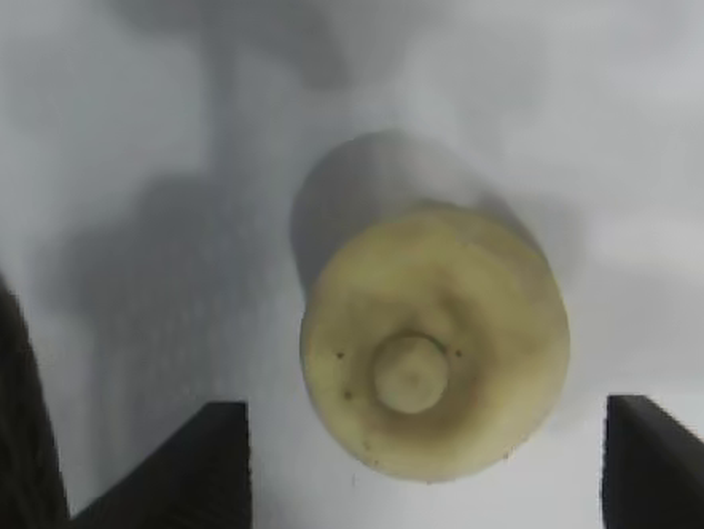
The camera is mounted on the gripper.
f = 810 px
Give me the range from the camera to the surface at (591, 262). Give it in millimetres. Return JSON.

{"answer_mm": 190}

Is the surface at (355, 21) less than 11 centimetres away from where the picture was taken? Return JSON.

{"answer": false}

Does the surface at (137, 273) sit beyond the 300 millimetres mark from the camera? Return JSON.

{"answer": false}

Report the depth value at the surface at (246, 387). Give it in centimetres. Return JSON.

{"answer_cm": 22.9}

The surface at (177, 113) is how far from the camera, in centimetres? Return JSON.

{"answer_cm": 22.7}

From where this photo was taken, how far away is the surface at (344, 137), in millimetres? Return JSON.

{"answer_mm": 210}

